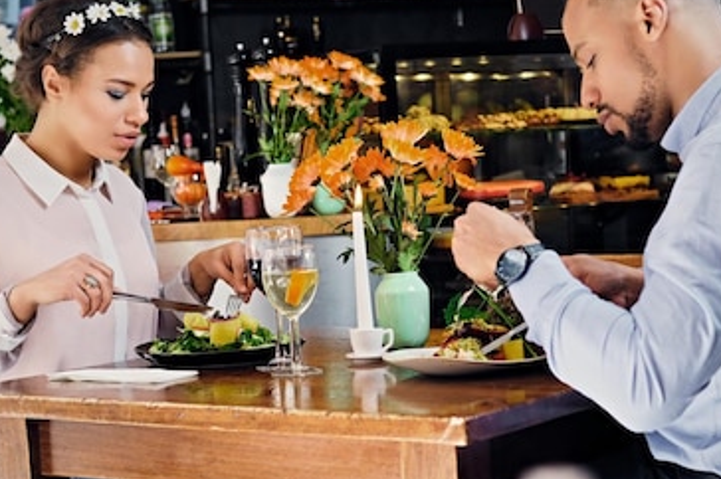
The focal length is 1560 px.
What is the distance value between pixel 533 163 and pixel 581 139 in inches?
8.7

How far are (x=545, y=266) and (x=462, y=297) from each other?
42cm

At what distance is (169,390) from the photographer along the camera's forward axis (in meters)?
2.20

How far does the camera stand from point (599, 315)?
1.91 m

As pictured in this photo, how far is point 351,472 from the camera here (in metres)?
1.98

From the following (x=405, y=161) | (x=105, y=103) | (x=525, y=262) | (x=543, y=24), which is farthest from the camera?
(x=543, y=24)

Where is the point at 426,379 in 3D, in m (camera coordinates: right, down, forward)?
(0.09, 0.20, 2.23)

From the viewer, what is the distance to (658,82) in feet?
7.32

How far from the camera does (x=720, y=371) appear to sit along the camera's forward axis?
1.99m

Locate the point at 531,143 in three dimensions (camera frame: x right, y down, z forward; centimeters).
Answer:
(69, -39, 629)

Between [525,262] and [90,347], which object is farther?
[90,347]

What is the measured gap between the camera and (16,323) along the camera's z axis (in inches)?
99.5

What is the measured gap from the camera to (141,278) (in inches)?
116

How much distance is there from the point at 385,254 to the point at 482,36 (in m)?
4.91

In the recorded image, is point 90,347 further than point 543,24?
No

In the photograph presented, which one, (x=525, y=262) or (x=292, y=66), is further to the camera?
(x=292, y=66)

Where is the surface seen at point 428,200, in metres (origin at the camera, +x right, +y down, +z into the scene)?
(0.11, -0.06, 2.58)

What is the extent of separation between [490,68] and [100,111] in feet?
11.3

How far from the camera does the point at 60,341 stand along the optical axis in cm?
273

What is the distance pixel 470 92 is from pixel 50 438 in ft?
13.4

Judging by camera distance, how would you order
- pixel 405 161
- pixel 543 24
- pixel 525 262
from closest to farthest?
pixel 525 262, pixel 405 161, pixel 543 24

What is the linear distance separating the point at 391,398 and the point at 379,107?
13.7 ft

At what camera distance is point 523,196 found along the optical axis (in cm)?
243
